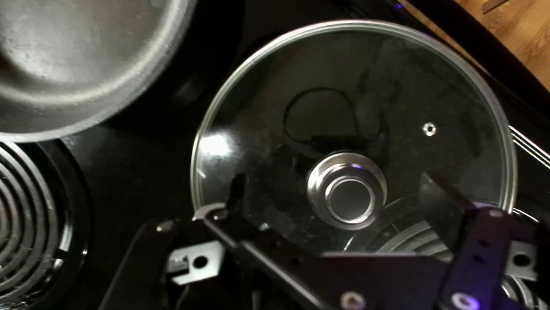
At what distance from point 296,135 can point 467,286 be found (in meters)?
0.212

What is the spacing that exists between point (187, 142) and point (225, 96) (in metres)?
0.056

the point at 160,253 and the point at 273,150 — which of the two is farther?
the point at 273,150

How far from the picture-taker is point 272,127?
0.278 metres

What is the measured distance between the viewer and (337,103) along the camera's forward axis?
10.69 inches

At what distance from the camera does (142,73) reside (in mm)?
224

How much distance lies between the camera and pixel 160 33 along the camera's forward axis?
0.254m

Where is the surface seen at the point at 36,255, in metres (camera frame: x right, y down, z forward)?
(-0.229, 0.094, 0.301)

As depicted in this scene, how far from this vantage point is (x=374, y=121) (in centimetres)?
27.2

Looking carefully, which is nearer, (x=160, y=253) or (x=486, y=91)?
(x=160, y=253)

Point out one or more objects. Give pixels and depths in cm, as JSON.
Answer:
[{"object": "lid", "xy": [352, 125], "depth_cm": 27.4}]

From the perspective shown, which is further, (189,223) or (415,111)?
(415,111)

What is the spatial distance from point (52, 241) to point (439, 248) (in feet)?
1.171

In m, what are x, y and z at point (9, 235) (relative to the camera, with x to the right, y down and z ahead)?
(-0.254, 0.076, 0.301)

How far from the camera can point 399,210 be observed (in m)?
0.283

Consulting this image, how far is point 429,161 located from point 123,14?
0.286 m

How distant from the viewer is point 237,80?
0.889ft

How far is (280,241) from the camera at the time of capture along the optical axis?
9.3 cm
